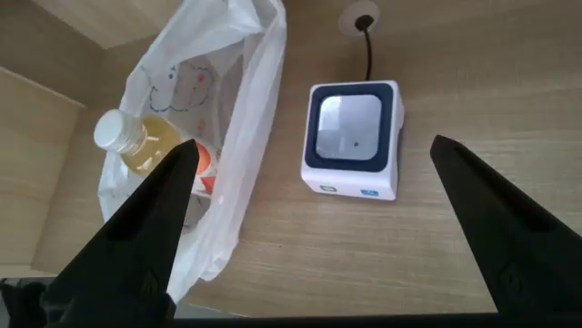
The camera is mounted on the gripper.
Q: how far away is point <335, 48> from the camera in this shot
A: Approx. 41.1 centimeters.
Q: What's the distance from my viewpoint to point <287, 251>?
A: Approx. 34.4 centimeters.
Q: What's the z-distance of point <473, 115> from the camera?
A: Approx. 30.9 centimeters.
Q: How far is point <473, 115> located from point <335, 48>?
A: Approx. 19.7 centimeters.
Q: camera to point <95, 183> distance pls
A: Approx. 52.9 centimeters.
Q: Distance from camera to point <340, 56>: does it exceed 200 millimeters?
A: Yes.
